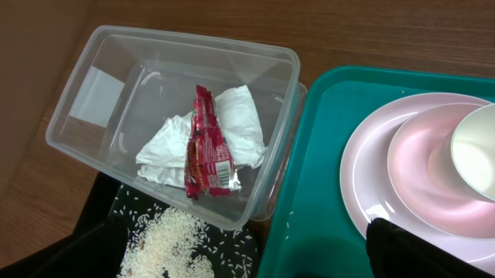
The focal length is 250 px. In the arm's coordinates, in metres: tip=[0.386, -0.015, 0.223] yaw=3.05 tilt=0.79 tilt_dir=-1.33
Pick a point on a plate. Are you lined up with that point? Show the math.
Plate: at (372, 201)
Spot straight below the gripper: (305, 217)
Offset right in the image ≈ 0.074 m
Offset up in the image ≈ 0.019 m
Image right, in the arm's axes = (cos(yaw), sin(yaw)) = (cos(3.05), sin(3.05)) = (-0.996, 0.091)
Image up, in the arm's axes = (-sin(yaw), cos(yaw)) = (-0.091, -0.996)
Move = offset right · image right + offset up · image up = 0.074 · (-0.996, 0.091) + 0.019 · (-0.091, -0.996) = (-0.075, -0.012) m
Target = tip + move = (0.386, -0.015) + (-0.075, -0.012) = (0.311, -0.027) m
Length of the move = √((-0.075)² + (-0.012)²) = 0.076 m
Lined up (within 0.02 m)? 0.076 ≥ 0.02, so no
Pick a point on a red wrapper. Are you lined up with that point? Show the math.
Red wrapper: at (210, 176)
Spot straight below the gripper: (305, 217)
Offset right in the image ≈ -0.101 m
Offset up in the image ≈ 0.046 m
Image right, in the arm's axes = (cos(yaw), sin(yaw)) = (cos(3.05), sin(3.05)) = (-0.996, 0.091)
Image up, in the arm's axes = (-sin(yaw), cos(yaw)) = (-0.091, -0.996)
Move = offset right · image right + offset up · image up = -0.101 · (-0.996, 0.091) + 0.046 · (-0.091, -0.996) = (0.096, -0.055) m
Target = tip + move = (0.386, -0.015) + (0.096, -0.055) = (0.482, -0.070) m
Length of the move = √(0.096² + (-0.055)²) = 0.111 m
Lined up (within 0.02 m)? 0.111 ≥ 0.02, so no
